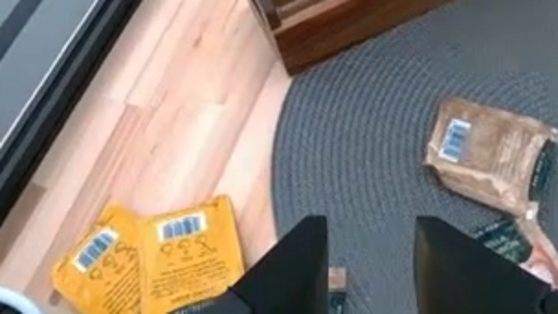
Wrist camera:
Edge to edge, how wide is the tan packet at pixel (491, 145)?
Around 7.3 cm across.
